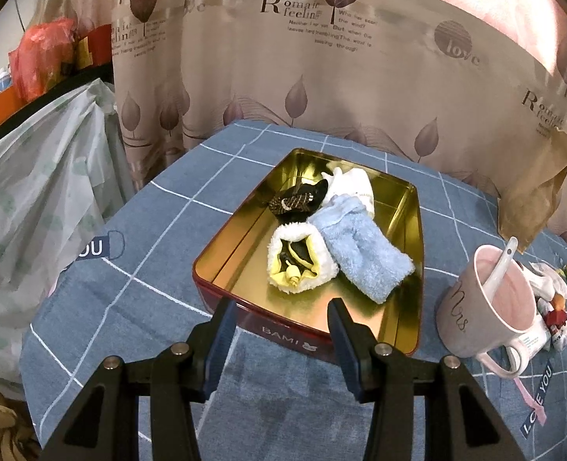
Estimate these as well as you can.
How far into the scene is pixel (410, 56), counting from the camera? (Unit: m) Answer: 0.302 meters or so.
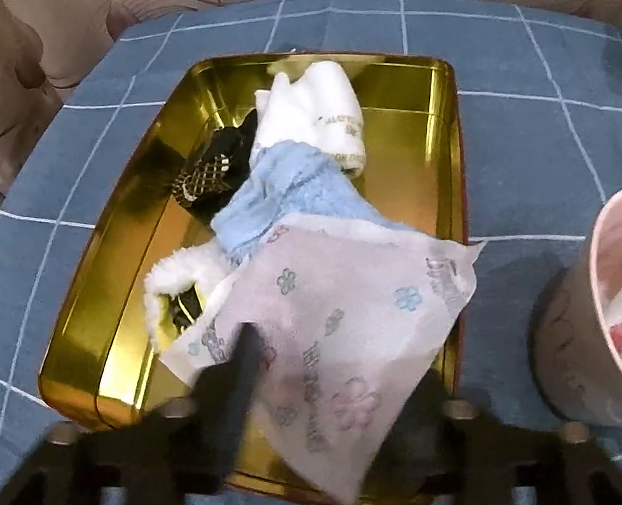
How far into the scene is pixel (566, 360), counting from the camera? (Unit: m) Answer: 0.123 meters or so.
